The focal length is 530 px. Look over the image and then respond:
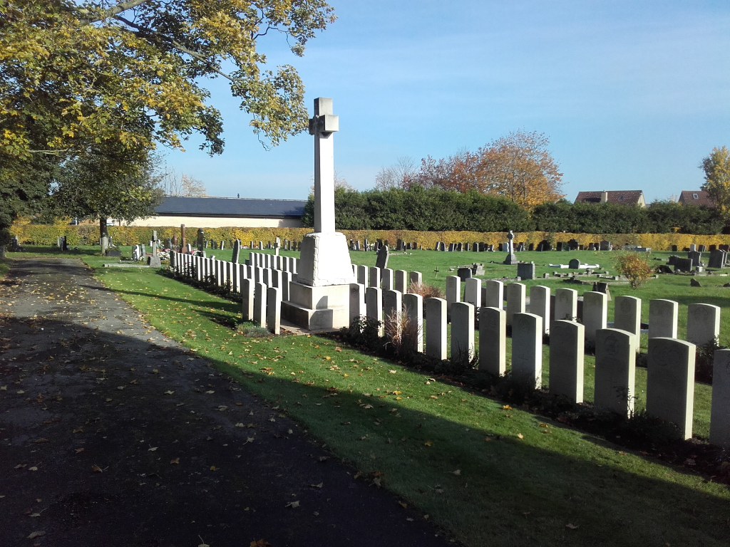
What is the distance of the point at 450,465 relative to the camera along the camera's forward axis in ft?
13.7

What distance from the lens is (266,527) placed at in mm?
3359

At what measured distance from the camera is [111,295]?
14.2 metres

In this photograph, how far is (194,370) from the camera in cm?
699

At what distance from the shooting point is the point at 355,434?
15.8ft

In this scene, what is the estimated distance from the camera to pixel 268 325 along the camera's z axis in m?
9.76

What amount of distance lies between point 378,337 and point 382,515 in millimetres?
4984

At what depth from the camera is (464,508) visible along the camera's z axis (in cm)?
353

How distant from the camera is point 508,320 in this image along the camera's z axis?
32.5 feet

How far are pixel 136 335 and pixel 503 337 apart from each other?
6232mm

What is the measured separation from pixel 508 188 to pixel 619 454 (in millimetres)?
60791

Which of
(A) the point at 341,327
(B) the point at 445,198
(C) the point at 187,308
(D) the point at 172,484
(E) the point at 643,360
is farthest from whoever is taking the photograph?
(B) the point at 445,198

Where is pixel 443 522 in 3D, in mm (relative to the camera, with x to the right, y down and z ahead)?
(493, 1575, 3381)

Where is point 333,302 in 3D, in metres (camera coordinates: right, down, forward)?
(-0.60, 0.54, 10.08)

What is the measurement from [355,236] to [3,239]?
913 inches

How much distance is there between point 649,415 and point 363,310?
526 centimetres

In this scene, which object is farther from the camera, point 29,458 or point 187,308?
point 187,308

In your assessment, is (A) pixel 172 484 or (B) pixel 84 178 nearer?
(A) pixel 172 484

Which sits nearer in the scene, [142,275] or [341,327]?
[341,327]

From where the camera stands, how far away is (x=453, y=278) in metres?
10.4

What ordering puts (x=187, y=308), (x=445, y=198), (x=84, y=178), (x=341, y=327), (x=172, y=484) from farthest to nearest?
(x=445, y=198)
(x=84, y=178)
(x=187, y=308)
(x=341, y=327)
(x=172, y=484)

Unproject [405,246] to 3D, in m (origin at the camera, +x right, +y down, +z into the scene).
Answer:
(3.13, -2.13, 41.59)

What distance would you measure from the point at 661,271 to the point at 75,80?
69.1 ft
